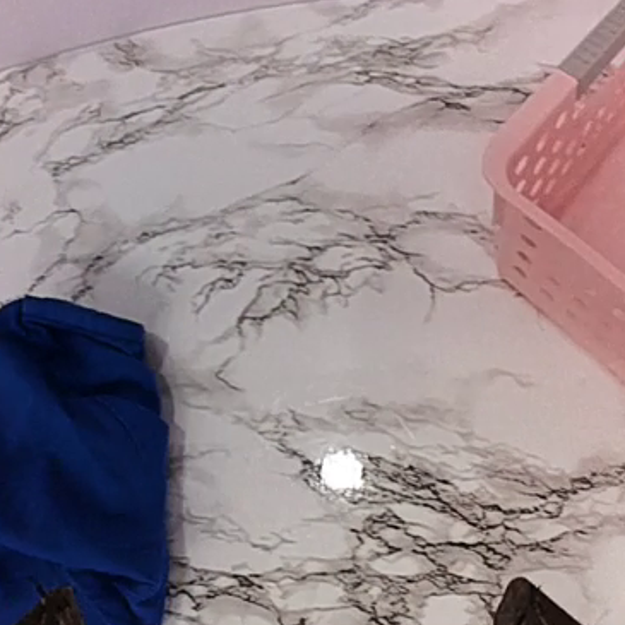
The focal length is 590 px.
Moving the clothing at pixel (23, 492) away from the photo's centre by pulling: which side is the puller on, right or left?
Answer: left
Does the clothing at pixel (23, 492) fall inside the right half of the frame?
Answer: no
